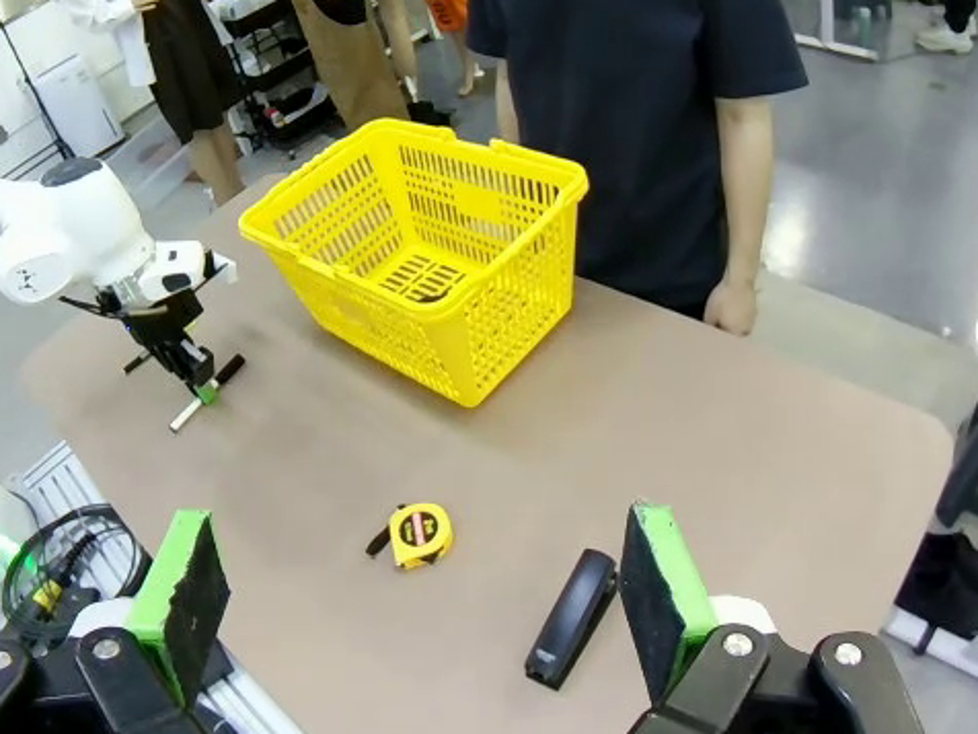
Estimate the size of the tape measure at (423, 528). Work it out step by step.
Real span ≈ 6.7 cm
Edge pixels: (396, 562), (440, 508)
Span in the image = sqrt((440 - 396)^2 + (562 - 508)^2) = 70 px
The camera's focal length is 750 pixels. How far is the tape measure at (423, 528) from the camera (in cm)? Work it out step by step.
Depth = focal length * real span / span in the image = 750 * 6.7 / 70 = 71.8 cm
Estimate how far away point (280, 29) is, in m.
3.33
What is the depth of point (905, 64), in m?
2.73
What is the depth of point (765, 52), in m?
0.75
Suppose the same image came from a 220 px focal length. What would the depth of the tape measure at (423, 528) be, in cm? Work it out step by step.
Depth = focal length * real span / span in the image = 220 * 6.7 / 70 = 21.1 cm
